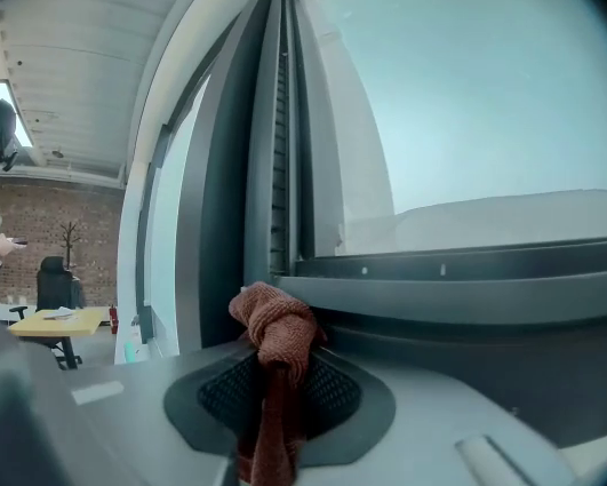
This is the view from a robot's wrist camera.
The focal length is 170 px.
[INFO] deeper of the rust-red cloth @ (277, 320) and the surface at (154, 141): The surface at (154, 141).
